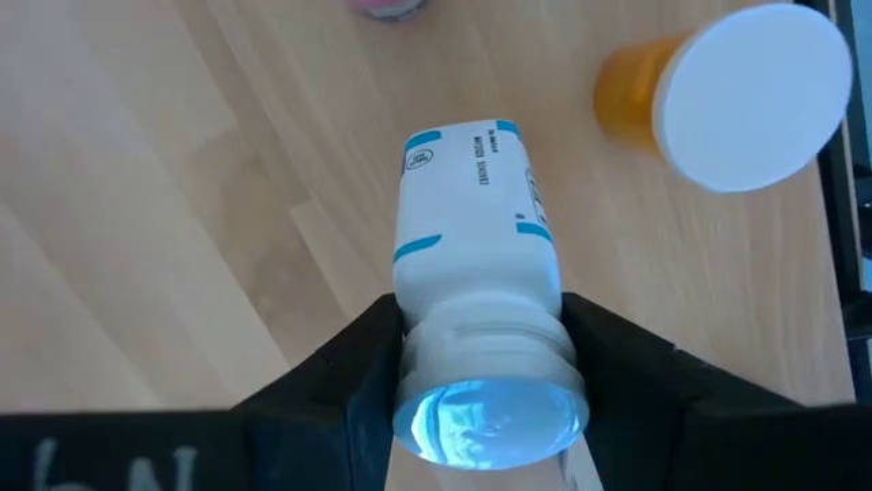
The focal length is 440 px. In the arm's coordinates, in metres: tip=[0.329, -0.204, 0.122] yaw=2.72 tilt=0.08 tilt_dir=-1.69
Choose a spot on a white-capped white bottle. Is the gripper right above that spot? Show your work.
White-capped white bottle: pixel (492, 404)
Where the gripper would land: (476, 319)
Gap right in the picture ≈ 0.001 m
Gap up in the picture ≈ -0.003 m
Picture right, in the arm's axes = (cos(yaw), sin(yaw)) = (cos(2.72), sin(2.72)) = (-0.912, 0.409)
Picture up, in the arm's axes = (-sin(yaw), cos(yaw)) = (-0.409, -0.912)
Move = gap right × picture right + gap up × picture up = 0.001 × (-0.912, 0.409) + (-0.003) × (-0.409, -0.912) = (0.000, 0.003) m
Target = tip + move = (0.329, -0.204) + (0.000, 0.003) = (0.329, -0.201) m
Distance to move = √(0.000² + 0.003²) = 0.003 m
Lined up (within 0.02 m)? 0.003 < 0.02, so yes
